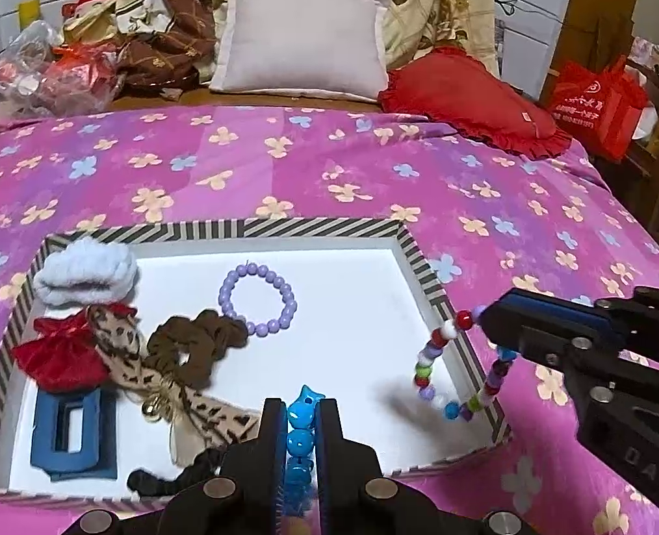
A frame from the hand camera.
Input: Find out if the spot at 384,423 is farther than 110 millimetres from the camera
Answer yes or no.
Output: yes
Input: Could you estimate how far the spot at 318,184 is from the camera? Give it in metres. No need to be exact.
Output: 0.48 metres
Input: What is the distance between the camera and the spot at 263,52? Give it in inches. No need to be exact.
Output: 31 inches
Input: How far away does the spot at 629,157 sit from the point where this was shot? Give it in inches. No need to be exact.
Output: 38 inches
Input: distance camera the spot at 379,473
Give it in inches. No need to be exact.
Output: 3 inches
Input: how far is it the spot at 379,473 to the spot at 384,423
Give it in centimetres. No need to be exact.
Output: 18 centimetres
